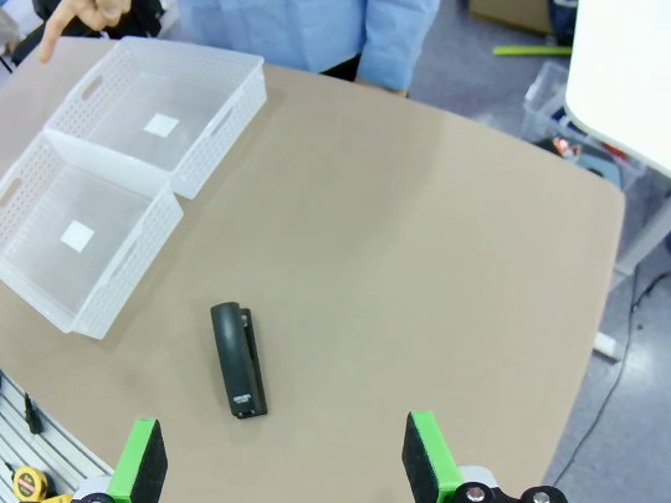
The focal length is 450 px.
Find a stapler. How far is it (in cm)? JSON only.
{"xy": [237, 359], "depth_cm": 43.9}
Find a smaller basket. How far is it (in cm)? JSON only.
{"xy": [205, 103], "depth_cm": 63.3}
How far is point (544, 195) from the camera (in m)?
0.474
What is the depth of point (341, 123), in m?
0.569
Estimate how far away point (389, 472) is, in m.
0.412
